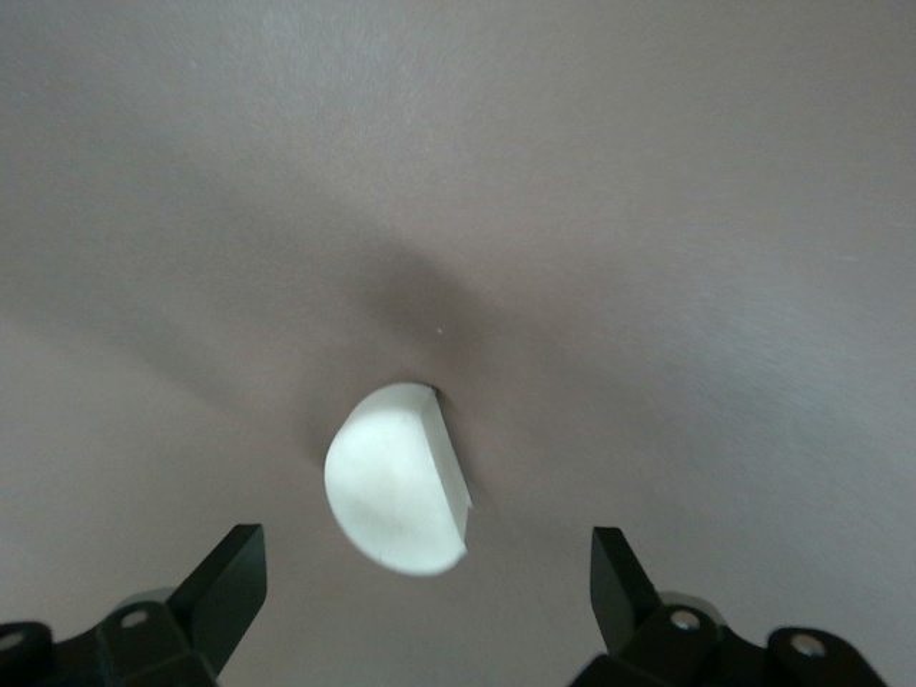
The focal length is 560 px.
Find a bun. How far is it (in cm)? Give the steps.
Pixel: (394, 480)
Edges: (365, 398), (425, 575)
Size in the image = sqrt((425 - 365)^2 + (575 - 398)^2) = 187 px
Actual size: about 6.7 cm
Distance from the camera = focal length * actual size / size in the image = 560 * 6.7 / 187 = 20.1 cm
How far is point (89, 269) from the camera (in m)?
0.200
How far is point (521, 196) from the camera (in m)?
0.189
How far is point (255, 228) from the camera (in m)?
0.195
